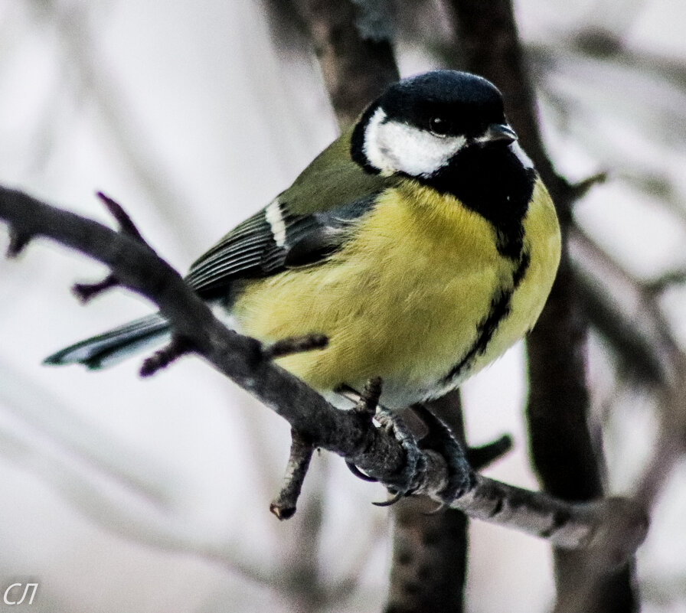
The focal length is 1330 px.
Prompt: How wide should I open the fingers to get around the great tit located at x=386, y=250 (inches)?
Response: That'd be about 2.4 in.

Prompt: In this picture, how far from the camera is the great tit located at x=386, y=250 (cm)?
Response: 29.1 cm from the camera.

